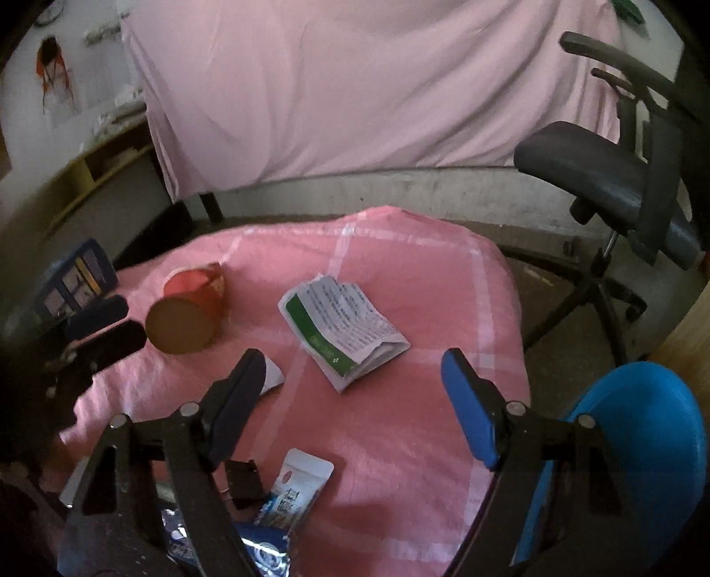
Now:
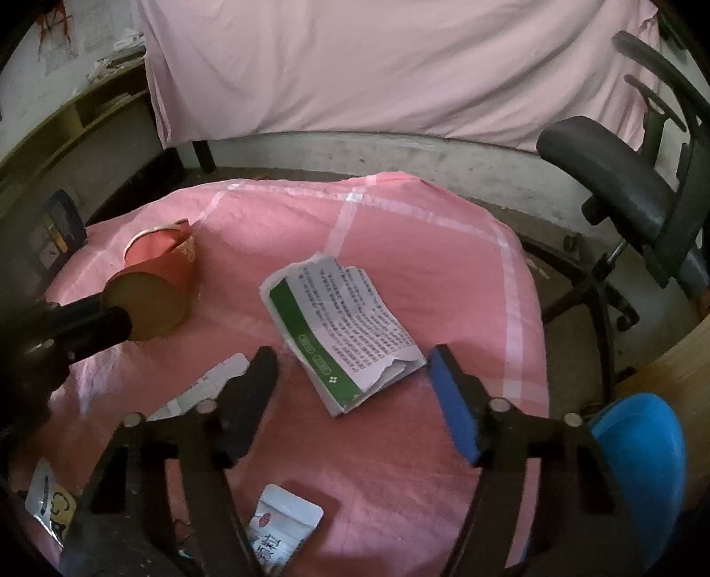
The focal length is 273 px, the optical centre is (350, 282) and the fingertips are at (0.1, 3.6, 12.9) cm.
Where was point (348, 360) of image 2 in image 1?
[347, 347]
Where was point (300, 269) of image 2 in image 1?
[306, 286]
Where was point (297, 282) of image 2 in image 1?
[305, 296]
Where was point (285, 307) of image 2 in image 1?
[298, 317]
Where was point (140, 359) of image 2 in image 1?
[180, 370]
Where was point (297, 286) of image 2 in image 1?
[306, 299]
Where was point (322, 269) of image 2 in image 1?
[323, 285]
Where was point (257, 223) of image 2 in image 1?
[272, 260]
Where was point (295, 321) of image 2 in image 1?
[307, 326]
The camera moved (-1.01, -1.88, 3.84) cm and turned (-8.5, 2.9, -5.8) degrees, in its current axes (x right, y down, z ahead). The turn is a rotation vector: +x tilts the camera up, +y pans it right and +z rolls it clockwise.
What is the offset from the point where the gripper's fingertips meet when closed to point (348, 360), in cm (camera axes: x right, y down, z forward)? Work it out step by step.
Match in image 1: (347, 347)
Lens distortion: small
Corrected for the turn = (347, 347) rotated by (8.5, -2.9, 5.8) degrees = (329, 304)
Parallax in y = 304 - 360 = -56 px
Pixels from centre = 304 - 282 = 22 px
Depth = (focal length * move down - pixels from centre * move ahead) / parallax = (273 * (-1.88) - 22 * 3.84) / (-56) = (-513.24 - 84.48) / (-56) = -597.72 / (-56) = 10.7 cm
Right of the camera = (x - centre x) * depth / focal length = (348 - 350) * 10.7 / 273 = -0.1 cm
Down from the camera = (y - centre y) * depth / focal length = (360 - 282) * 10.7 / 273 = 3.1 cm
Offset = (right, down, depth) - fingertips = (-0.1, 3.1, 10.7) - (0.1, 3.6, 12.9) = (-0.2, -0.5, -2.2) cm
Would closing now pinch that exact spot? maybe
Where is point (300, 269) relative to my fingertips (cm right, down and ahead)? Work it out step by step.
Match in image 1: (306, 286)
Lens distortion: small
Corrected for the turn = (306, 286) rotated by (8.5, -2.9, 5.8) degrees = (293, 240)
Parallax in y = 240 - 269 = -29 px
Pixels from centre = 240 - 282 = -42 px
Depth = (focal length * move down - pixels from centre * move ahead) / parallax = (273 * (-1.88) - (-42) * 3.84) / (-29) = (-513.24 - (-161.28)) / (-29) = -351.96 / (-29) = 12.1 cm
Right of the camera = (x - centre x) * depth / focal length = (300 - 350) * 12.1 / 273 = -2.2 cm
Down from the camera = (y - centre y) * depth / focal length = (269 - 282) * 12.1 / 273 = -0.6 cm
Offset = (right, down, depth) - fingertips = (-2.2, -0.6, 12.1) - (0.1, 3.6, 12.9) = (-2.3, -4.2, -0.8) cm
Would closing now pinch that exact spot? no
